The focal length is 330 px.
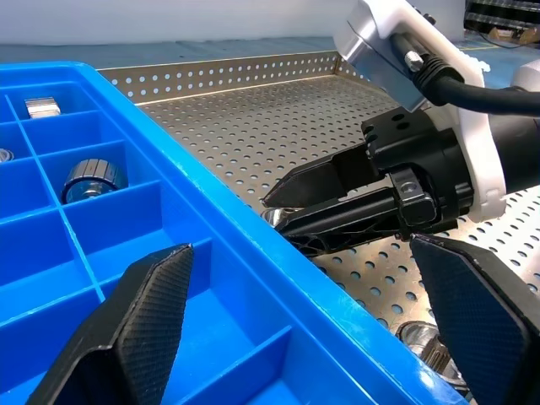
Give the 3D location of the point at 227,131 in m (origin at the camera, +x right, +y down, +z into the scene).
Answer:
(-0.047, -0.081, 0.359)

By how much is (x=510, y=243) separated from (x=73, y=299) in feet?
0.976

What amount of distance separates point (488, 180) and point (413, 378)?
0.097 meters

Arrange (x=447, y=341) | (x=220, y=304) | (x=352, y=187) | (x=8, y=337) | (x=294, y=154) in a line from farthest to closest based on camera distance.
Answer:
(x=294, y=154) → (x=352, y=187) → (x=220, y=304) → (x=8, y=337) → (x=447, y=341)

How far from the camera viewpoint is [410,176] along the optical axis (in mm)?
153

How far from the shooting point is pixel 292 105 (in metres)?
0.444

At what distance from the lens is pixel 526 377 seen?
6.1 centimetres

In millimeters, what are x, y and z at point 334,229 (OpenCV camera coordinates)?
(33, 13, 171)

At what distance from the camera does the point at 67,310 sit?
4.72 inches

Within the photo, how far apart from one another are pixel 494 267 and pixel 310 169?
139mm

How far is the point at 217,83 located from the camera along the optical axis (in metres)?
0.455

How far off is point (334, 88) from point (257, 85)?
128mm

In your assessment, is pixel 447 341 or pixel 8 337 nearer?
pixel 447 341

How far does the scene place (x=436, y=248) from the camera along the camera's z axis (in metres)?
0.089

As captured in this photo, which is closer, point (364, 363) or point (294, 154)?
point (364, 363)

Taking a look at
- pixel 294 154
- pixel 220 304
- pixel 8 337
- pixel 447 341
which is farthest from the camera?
pixel 294 154

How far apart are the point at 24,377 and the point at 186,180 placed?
0.332ft

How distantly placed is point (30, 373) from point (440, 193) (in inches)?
7.40

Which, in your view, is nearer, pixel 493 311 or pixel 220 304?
pixel 493 311

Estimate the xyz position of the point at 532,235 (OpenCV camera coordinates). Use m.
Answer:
(0.217, 0.025, 0.270)

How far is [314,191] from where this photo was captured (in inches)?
8.48

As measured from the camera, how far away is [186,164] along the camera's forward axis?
0.163m

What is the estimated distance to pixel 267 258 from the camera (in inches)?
4.79
